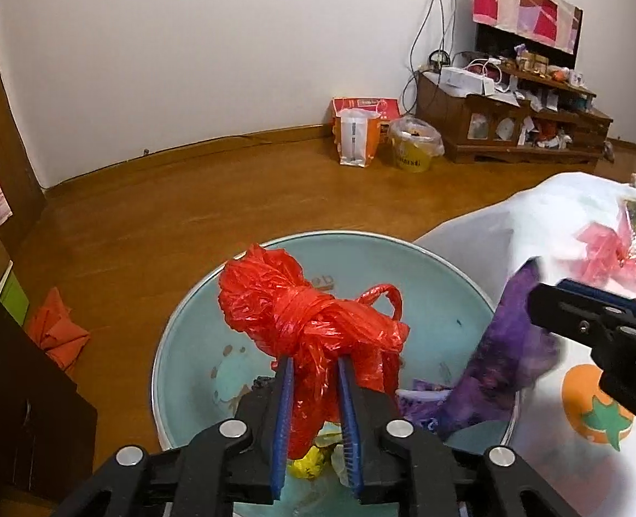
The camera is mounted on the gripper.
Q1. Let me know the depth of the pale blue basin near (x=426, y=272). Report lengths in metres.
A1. The pale blue basin near (x=426, y=272) sits 0.247m from the camera.

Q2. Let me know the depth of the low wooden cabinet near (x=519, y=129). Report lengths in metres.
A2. The low wooden cabinet near (x=519, y=129) sits 1.577m from the camera.

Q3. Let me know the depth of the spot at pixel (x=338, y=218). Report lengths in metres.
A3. The spot at pixel (x=338, y=218) sits 1.315m from the camera.

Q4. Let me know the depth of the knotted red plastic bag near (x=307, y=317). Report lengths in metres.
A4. The knotted red plastic bag near (x=307, y=317) sits 0.120m from the camera.

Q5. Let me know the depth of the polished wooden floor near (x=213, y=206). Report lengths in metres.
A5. The polished wooden floor near (x=213, y=206) sits 1.407m from the camera.

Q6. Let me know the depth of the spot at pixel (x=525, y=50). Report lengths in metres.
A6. The spot at pixel (x=525, y=50) sits 1.400m from the camera.

